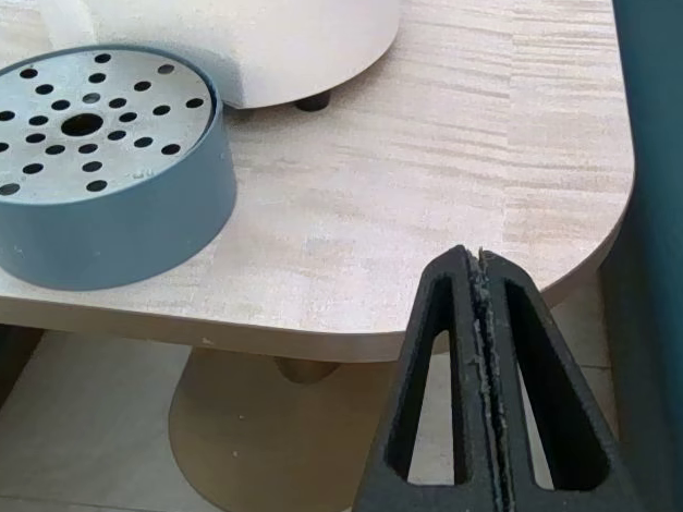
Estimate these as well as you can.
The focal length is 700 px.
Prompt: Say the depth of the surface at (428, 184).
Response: Estimated at 35.7 cm.

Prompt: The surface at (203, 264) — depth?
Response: I'd say 32.6 cm.

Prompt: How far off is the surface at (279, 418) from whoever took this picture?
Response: Approximately 108.8 cm.

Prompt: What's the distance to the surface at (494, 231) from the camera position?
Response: It's about 33.1 cm away.

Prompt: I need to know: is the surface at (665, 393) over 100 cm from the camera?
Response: No.

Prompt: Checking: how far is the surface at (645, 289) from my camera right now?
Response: Somewhere near 74.8 cm.

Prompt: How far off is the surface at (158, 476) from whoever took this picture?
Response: 103.2 cm from the camera.

